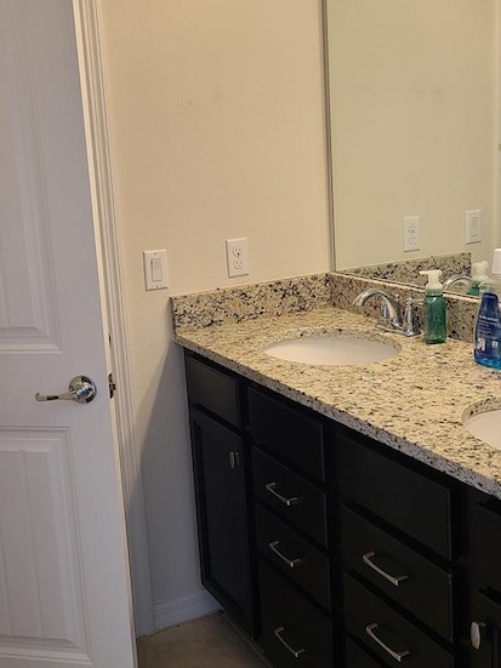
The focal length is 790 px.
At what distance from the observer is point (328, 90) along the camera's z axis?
2427mm

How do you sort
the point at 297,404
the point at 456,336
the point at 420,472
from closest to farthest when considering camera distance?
the point at 420,472 → the point at 297,404 → the point at 456,336

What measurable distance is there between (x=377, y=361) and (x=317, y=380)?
28 cm

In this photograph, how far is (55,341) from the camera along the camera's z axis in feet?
5.78

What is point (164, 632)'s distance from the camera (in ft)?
8.03

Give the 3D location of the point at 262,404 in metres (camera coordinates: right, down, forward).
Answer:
(0.03, 0.17, 1.92)

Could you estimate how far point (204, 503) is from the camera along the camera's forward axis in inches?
94.3

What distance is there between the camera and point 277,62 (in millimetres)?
2344

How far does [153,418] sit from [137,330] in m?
0.28

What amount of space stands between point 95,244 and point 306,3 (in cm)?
114

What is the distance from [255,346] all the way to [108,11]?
98 cm

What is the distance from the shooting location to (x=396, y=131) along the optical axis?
232 cm

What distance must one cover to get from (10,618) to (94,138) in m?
1.25

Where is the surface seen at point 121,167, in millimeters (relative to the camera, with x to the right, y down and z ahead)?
(-358, -463, 2173)

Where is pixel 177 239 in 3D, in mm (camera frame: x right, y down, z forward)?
(-212, -276, 2285)

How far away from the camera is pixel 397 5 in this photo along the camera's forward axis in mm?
2232

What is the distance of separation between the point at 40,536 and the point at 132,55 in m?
1.29

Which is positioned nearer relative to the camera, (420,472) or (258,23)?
(420,472)

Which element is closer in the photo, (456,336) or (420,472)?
(420,472)

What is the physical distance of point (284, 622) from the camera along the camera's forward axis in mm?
2010

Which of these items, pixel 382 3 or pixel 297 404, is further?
pixel 382 3

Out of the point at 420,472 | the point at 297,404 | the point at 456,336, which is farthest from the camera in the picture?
the point at 456,336

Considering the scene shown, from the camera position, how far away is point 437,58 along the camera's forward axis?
214cm
